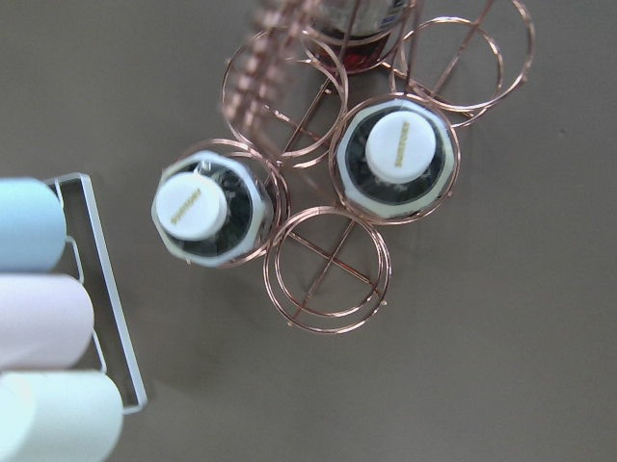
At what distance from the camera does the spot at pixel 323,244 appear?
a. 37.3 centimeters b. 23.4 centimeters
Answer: a. 37.3 centimeters
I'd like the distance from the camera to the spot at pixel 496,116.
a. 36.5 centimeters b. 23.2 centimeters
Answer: a. 36.5 centimeters
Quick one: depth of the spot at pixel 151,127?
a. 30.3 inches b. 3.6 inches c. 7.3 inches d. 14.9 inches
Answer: d. 14.9 inches
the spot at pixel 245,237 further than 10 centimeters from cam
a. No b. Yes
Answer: b. Yes
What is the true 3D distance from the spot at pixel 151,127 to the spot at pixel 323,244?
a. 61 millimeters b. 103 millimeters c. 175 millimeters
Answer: c. 175 millimeters
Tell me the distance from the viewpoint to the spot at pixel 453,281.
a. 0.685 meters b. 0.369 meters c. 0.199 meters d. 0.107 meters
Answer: b. 0.369 meters
